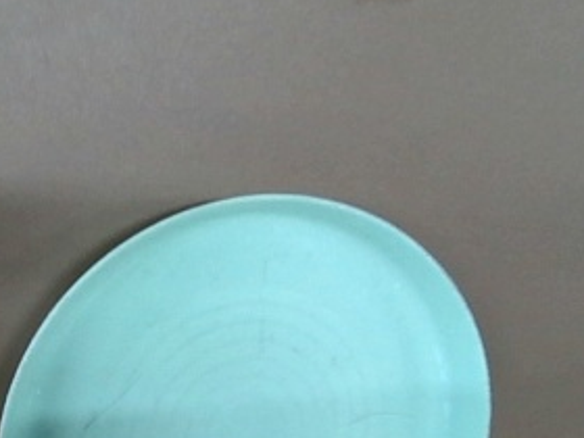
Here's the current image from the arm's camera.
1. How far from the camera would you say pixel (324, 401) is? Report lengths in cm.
The depth is 31cm.
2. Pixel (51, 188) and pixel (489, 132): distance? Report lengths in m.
About 0.16m, straight-line.
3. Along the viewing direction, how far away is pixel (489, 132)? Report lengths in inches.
I'd say 13in.
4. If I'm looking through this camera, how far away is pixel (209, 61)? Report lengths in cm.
Around 27cm.
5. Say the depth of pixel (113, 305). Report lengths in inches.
Depth: 11in.
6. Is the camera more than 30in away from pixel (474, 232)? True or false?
false
